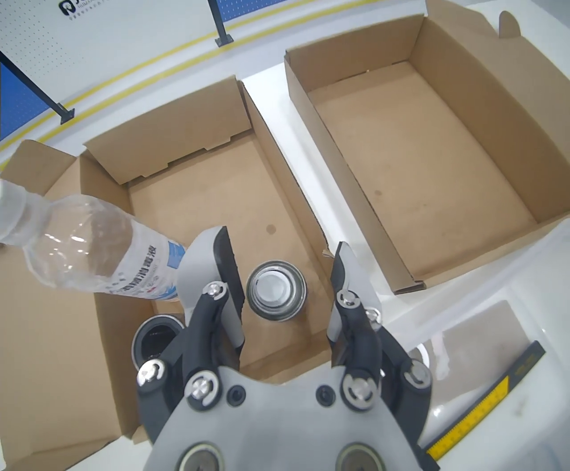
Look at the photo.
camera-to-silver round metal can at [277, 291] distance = 13.3cm
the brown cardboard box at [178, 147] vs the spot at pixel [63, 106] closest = The brown cardboard box at [178, 147]
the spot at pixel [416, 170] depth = 26.4cm
